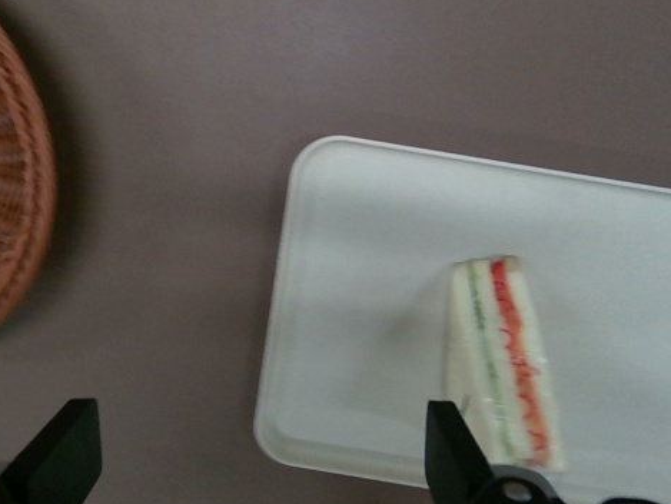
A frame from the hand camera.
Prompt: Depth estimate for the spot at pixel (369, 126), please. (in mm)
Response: approximately 388 millimetres

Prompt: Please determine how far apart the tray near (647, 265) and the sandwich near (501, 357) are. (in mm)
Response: approximately 144 millimetres

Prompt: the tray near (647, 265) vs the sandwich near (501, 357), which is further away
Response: the tray

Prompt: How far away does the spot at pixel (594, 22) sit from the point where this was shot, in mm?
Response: approximately 367 millimetres

